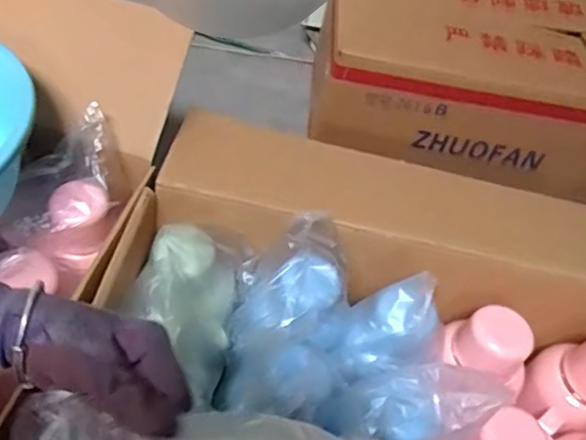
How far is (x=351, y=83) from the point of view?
1.13 meters

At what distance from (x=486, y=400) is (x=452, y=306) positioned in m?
0.26

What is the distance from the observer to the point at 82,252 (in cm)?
78.1

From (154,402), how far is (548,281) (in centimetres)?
64.7

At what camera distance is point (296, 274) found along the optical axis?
2.385 ft

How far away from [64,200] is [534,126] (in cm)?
87.2

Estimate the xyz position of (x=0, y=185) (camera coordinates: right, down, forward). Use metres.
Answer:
(-0.320, -0.038, 0.618)

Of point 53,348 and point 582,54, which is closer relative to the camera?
point 53,348

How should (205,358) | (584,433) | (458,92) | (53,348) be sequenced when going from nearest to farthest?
1. (53,348)
2. (205,358)
3. (584,433)
4. (458,92)

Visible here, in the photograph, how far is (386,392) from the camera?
63.5 centimetres

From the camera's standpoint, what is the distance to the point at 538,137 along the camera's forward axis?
1189 mm

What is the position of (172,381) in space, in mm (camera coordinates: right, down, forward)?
(-69, 91, 332)

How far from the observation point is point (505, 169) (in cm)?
125.8

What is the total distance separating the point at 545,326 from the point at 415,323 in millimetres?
261

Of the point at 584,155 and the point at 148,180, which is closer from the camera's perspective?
the point at 148,180

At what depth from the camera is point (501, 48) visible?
1161mm

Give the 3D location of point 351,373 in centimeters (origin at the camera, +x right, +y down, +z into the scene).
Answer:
(7.0, 19.2, 75.6)

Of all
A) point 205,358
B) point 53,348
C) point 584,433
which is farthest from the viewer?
point 584,433

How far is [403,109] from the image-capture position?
115.2cm

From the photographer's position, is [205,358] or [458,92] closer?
[205,358]

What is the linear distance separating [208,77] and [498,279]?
983mm

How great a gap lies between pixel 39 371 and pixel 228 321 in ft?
1.40

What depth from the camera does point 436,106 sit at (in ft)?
3.74
